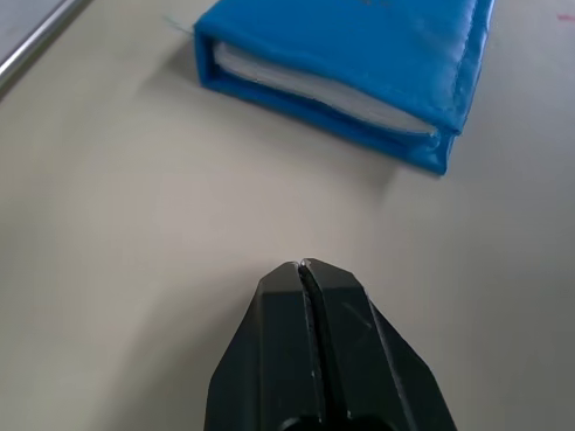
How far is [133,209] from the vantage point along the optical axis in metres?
0.109

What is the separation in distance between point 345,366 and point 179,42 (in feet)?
0.413

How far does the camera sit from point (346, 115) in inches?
5.25

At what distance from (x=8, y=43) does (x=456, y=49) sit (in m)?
0.135

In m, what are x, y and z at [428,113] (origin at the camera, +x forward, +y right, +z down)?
(0.119, 0.035, -0.026)

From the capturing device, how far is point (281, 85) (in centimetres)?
13.2

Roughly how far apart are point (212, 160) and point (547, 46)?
6.03 inches

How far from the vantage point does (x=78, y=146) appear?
0.118 meters

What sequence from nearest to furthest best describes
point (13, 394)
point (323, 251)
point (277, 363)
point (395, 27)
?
point (277, 363)
point (13, 394)
point (323, 251)
point (395, 27)

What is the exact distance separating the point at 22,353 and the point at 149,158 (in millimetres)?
55

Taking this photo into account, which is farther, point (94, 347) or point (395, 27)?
point (395, 27)

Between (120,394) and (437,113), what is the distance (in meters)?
0.098

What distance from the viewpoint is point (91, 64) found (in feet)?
0.458

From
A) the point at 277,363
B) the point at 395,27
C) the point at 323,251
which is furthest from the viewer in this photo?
the point at 395,27

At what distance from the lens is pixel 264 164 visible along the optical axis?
0.124 meters

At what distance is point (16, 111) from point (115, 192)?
0.141 ft

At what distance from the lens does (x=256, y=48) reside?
0.410ft

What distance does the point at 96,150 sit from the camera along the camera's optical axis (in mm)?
118

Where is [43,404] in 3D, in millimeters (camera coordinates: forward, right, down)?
(82, -46, 35)

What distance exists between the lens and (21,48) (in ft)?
0.451

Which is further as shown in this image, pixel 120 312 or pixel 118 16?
pixel 118 16

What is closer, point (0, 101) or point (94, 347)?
point (94, 347)

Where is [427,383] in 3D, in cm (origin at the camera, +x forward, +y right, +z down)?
(6.4, 1.9, 2.3)
